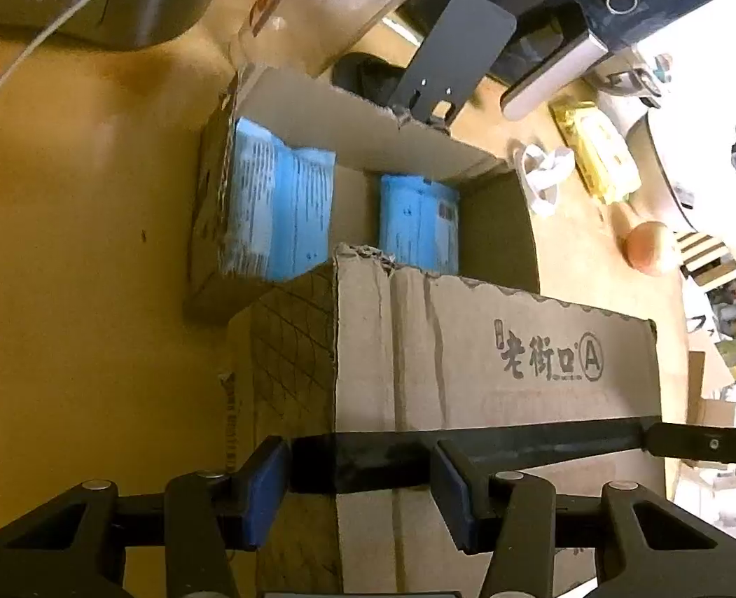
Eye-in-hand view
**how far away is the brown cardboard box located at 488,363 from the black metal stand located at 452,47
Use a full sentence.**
The 3D distance between the black metal stand located at 452,47 and the brown cardboard box located at 488,363 comes to 26.3 cm.

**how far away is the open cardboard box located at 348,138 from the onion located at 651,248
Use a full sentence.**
The 3D distance between the onion located at 651,248 and the open cardboard box located at 348,138 comes to 46.7 cm.

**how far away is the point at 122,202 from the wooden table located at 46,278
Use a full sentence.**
The 3D distance between the wooden table located at 46,278 and the point at 122,202 comes to 6.6 cm.

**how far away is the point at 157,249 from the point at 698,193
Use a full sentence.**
The 3D distance between the point at 698,193 and the point at 157,249 comes to 68.0 cm.

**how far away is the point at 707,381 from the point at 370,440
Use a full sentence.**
The 3D distance between the point at 370,440 and the point at 707,381 comes to 86.1 cm.

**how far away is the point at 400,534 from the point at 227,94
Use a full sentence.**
The 3D distance between the point at 227,94 and the point at 400,534 comes to 22.6 cm.

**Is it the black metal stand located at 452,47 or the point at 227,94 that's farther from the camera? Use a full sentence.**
When the black metal stand located at 452,47 and the point at 227,94 are compared by camera distance, the farther is the black metal stand located at 452,47.

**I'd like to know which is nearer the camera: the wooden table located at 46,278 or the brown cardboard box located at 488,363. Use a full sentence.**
Checking the wooden table located at 46,278 against the brown cardboard box located at 488,363, the one with less depth is the brown cardboard box.

